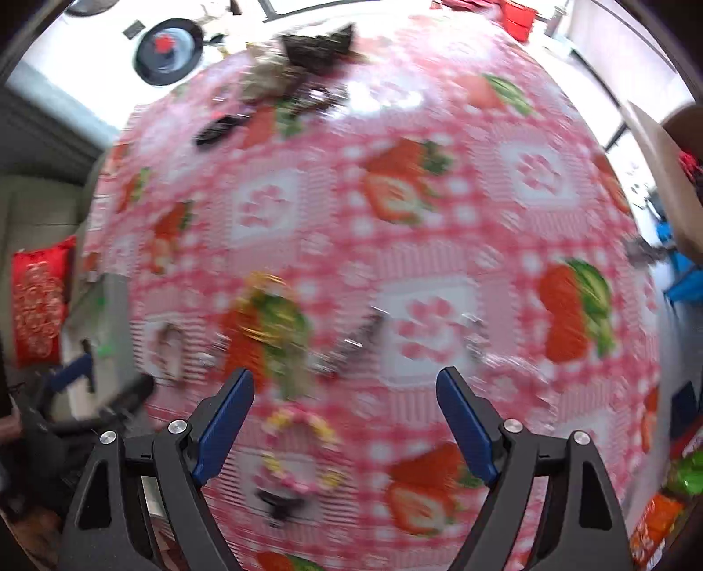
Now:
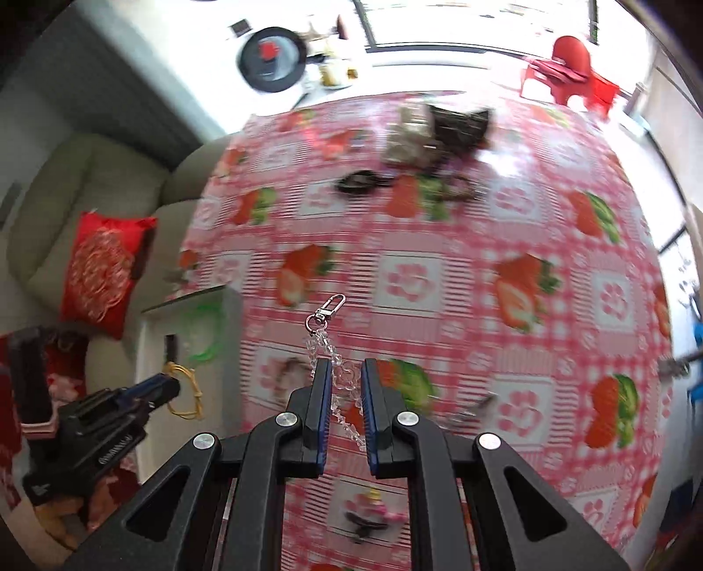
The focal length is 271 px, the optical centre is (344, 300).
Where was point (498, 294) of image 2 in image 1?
[369, 190]
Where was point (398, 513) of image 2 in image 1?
[307, 484]
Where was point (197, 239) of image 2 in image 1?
[97, 240]
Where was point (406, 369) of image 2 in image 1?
[269, 303]
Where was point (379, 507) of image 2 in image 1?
[285, 480]
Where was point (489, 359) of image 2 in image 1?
[368, 268]
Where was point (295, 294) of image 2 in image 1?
[164, 258]
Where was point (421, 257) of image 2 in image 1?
[274, 178]
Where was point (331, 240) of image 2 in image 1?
[190, 194]
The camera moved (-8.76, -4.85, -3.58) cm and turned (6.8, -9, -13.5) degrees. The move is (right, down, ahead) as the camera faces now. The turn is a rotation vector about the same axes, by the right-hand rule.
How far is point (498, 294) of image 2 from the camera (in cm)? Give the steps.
In image 1: (369, 190)
Lens distortion: too large to triangulate
Estimated depth: about 24.5 cm
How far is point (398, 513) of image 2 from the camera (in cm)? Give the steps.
In image 1: (307, 484)
Lens distortion: too large to triangulate
Estimated depth: about 19.8 cm
